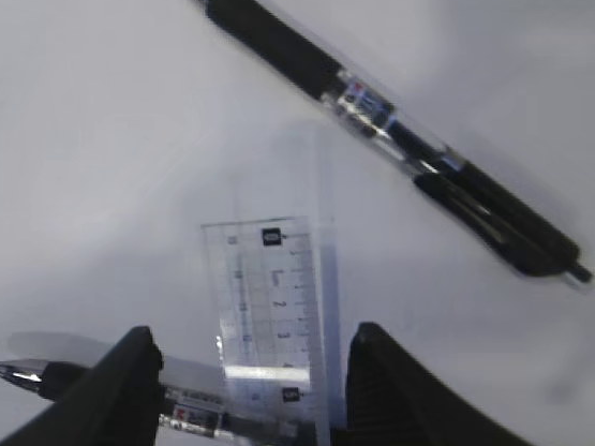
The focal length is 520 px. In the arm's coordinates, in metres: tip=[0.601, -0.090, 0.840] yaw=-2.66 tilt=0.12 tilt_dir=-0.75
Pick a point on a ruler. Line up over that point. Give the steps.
Ruler: at (271, 346)
Going straight down, the gripper lands at: (251, 290)
Error right in the image: about 0.006 m
Error up in the image: about -0.018 m
Image right, in the arm's axes = (cos(yaw), sin(yaw)) = (cos(-2.66), sin(-2.66)) = (-0.886, -0.463)
Image up, in the arm's axes = (-sin(yaw), cos(yaw)) = (0.463, -0.886)
Move = error right * image right + error up * image up = 0.006 * (-0.886, -0.463) + (-0.018) * (0.463, -0.886) = (-0.014, 0.013) m
New position = tip + move = (0.601, -0.090) + (-0.014, 0.013) = (0.587, -0.077) m
Length of the move = sqrt((-0.014)^2 + 0.013^2) = 0.019 m
Lined up to begin with (within 0.02 m)? 0.019 < 0.02, so yes
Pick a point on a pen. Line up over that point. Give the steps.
Pen: at (177, 410)
Going straight down, the gripper lands at: (251, 290)
Error right in the image: about -0.022 m
Error up in the image: about -0.043 m
Image right, in the arm's axes = (cos(yaw), sin(yaw)) = (cos(-2.66), sin(-2.66)) = (-0.886, -0.463)
Image up, in the arm's axes = (-sin(yaw), cos(yaw)) = (0.463, -0.886)
Move = error right * image right + error up * image up = -0.022 * (-0.886, -0.463) + (-0.043) * (0.463, -0.886) = (0.000, 0.048) m
New position = tip + move = (0.601, -0.090) + (0.000, 0.048) = (0.601, -0.042) m
Length of the move = sqrt(0.000^2 + 0.048^2) = 0.048 m
Lined up to begin with (within 0.02 m)? 0.048 >= 0.02, so no
